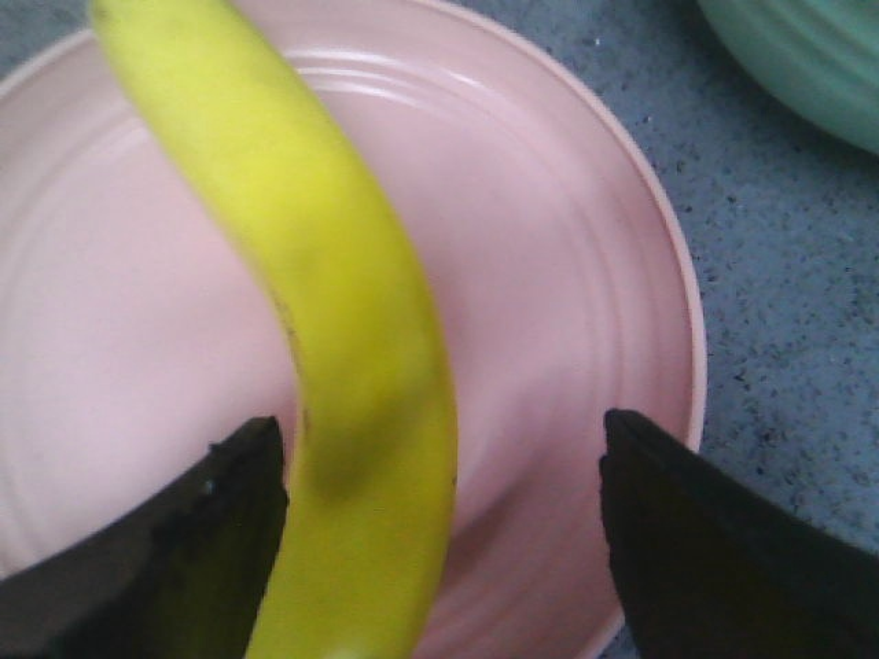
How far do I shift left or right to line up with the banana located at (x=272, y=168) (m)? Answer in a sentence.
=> Taken left-right from the claw, the banana located at (x=272, y=168) is located 0.037 m to the left.
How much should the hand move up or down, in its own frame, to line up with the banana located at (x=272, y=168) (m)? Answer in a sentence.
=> For the arm to point straight at the banana located at (x=272, y=168), its up/down shift in the gripper's frame is 0.046 m up.
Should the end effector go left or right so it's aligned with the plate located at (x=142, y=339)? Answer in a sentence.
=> In the photo, the plate located at (x=142, y=339) is found to the left of the gripper.
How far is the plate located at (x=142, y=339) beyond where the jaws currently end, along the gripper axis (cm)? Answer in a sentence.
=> In the gripper's forward direction, the gap from the tips to the plate located at (x=142, y=339) measures 7.0 cm.
